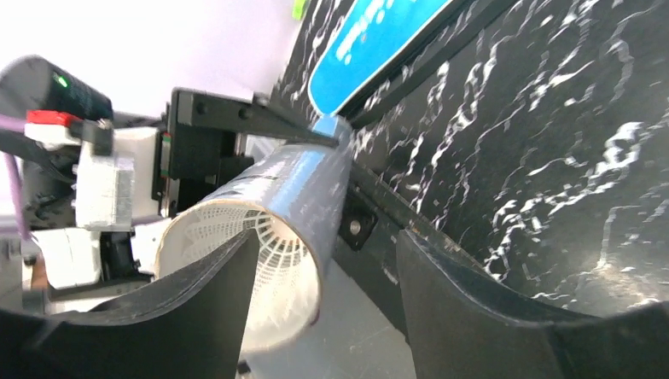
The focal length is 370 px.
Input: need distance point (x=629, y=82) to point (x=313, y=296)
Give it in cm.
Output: 35.9 cm.
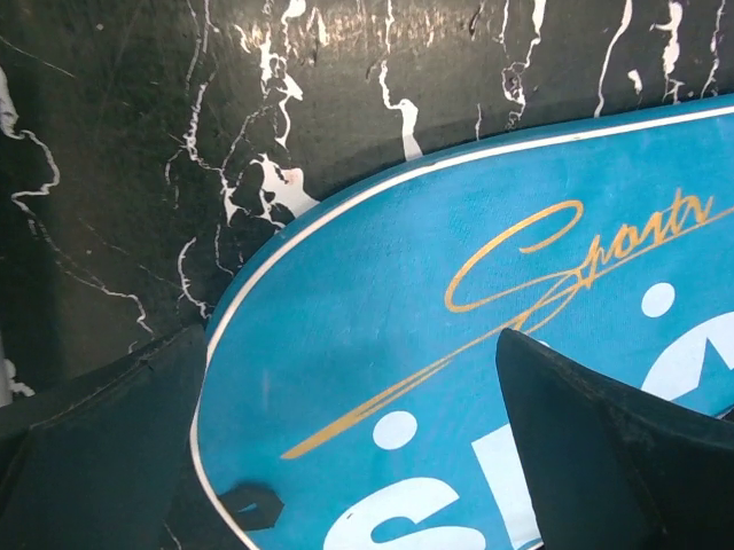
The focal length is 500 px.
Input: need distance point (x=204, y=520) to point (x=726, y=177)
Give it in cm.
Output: 28.5 cm.
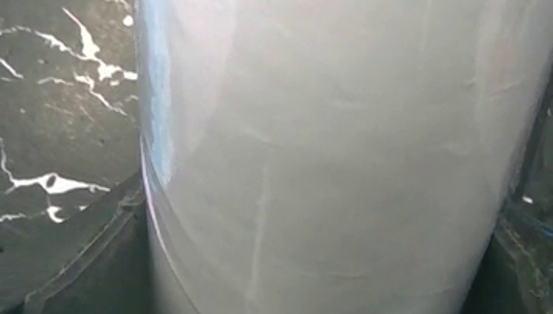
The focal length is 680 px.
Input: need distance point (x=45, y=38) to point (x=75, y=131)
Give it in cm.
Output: 5.8 cm.
